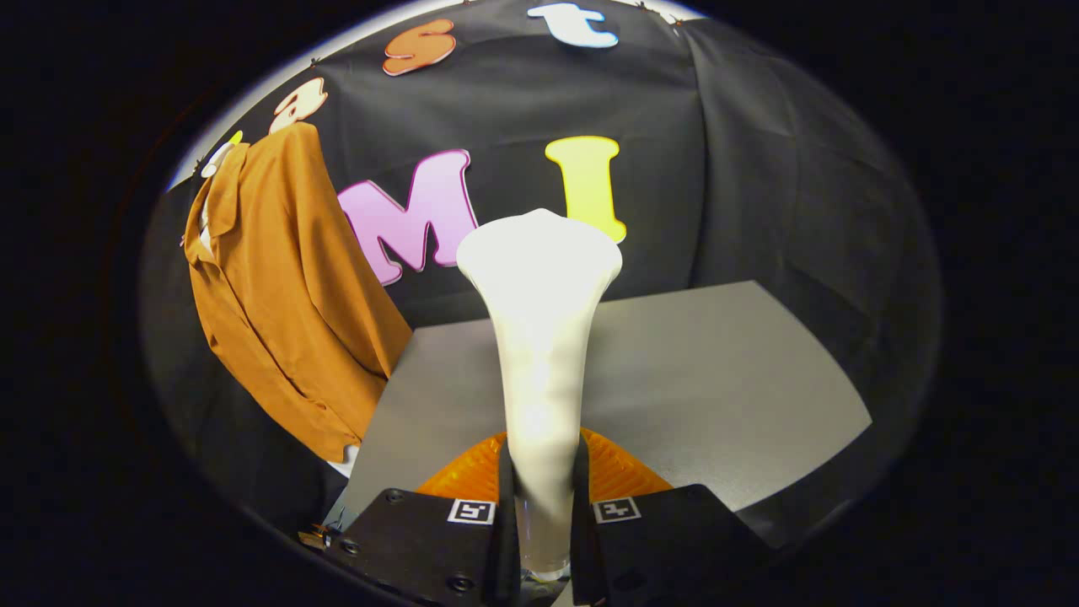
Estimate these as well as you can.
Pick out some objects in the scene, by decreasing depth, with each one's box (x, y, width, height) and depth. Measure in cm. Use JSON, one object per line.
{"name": "purple letter M", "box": [338, 149, 139, 136], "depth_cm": 55.0}
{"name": "yellow letter I", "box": [545, 136, 81, 107], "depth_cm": 51.1}

